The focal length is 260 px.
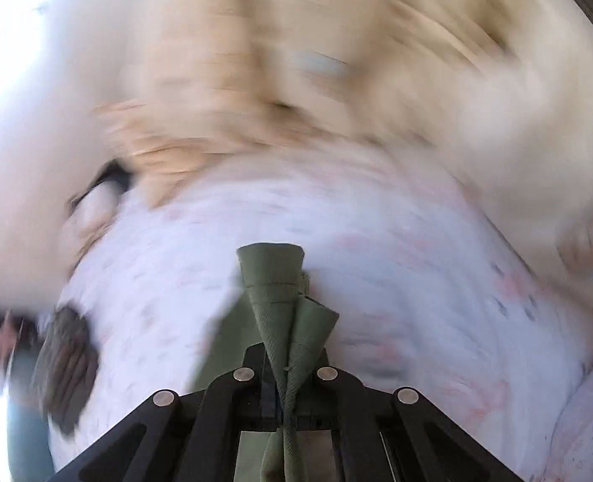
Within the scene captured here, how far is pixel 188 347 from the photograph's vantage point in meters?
0.28

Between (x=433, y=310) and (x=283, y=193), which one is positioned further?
(x=283, y=193)

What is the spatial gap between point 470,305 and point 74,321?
786mm

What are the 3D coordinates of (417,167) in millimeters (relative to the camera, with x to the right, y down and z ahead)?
(130, -80, 250)

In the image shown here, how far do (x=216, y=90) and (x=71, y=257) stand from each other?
1207 mm

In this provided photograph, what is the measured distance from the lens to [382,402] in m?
0.07

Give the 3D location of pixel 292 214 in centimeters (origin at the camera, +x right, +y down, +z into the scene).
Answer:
(-0.4, -3.1, 29.6)

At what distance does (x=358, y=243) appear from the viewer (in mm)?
236

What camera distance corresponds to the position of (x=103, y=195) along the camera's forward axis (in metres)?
0.92

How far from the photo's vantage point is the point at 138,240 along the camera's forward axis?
1.813 feet

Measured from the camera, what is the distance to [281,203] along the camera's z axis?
0.32 metres

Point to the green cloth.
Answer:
[283, 297]

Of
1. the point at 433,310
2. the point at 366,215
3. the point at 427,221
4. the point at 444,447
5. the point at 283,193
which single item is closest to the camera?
the point at 444,447

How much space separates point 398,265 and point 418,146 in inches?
5.97

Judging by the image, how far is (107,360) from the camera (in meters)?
0.38

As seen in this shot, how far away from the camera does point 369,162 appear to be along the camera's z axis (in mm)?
285

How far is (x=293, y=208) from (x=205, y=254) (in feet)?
0.47

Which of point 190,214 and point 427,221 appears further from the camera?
point 190,214
